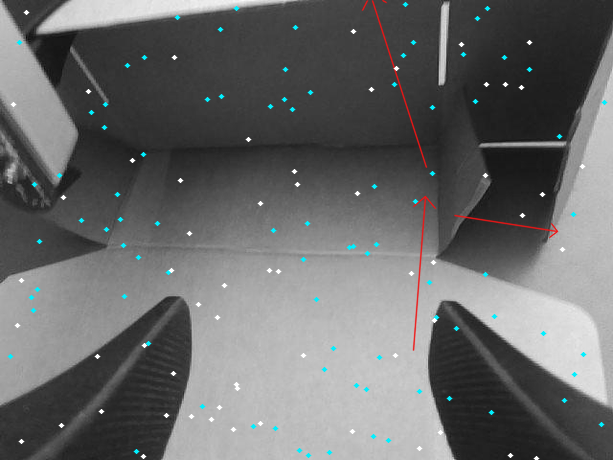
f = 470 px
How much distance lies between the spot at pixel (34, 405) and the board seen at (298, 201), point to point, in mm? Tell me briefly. It's about 327 mm.
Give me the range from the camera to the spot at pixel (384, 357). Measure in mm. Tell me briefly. Depth: 322 mm.
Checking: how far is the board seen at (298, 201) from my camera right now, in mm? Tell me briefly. 395 mm from the camera.
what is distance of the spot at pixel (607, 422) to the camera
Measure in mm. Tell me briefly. I'd say 70 mm.
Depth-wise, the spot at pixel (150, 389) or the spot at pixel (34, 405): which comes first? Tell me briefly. The spot at pixel (34, 405) is in front.
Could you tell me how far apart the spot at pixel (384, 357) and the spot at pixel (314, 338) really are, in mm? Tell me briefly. 50 mm or so.
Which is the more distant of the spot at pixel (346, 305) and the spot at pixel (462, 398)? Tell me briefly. The spot at pixel (346, 305) sits farther back.
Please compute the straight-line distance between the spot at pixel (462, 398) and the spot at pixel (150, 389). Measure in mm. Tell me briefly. Close to 64 mm.
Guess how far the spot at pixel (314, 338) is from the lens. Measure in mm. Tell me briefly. Looks like 337 mm.
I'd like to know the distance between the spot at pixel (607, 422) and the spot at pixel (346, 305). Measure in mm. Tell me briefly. 277 mm
